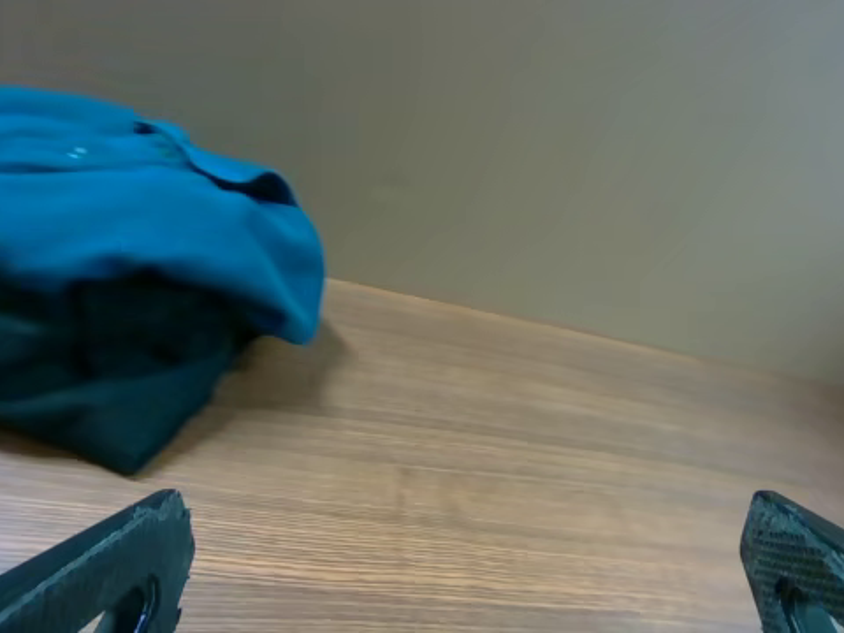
the dull-blue garment @ 67,185 L/R: Left
the black garment @ 87,366 horizontal offset from tool tip: Left 22.0 centimeters
